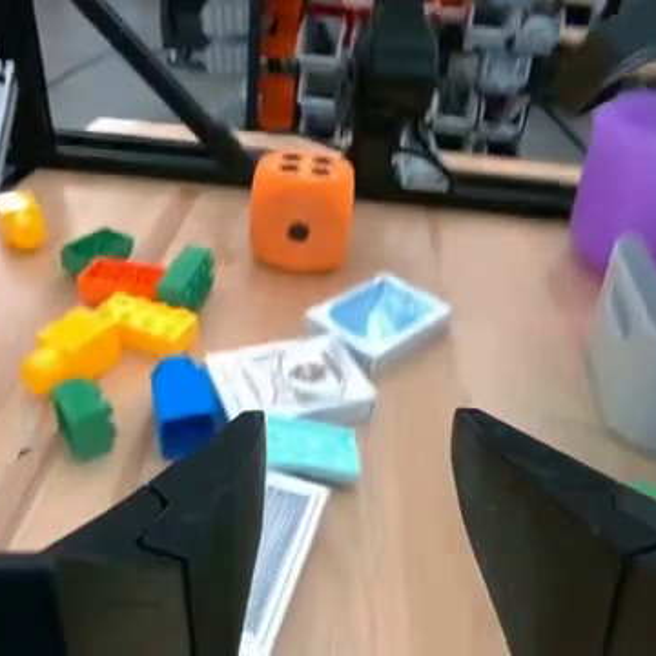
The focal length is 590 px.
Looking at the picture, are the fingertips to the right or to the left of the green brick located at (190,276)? right
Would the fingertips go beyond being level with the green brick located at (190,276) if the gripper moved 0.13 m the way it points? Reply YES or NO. NO
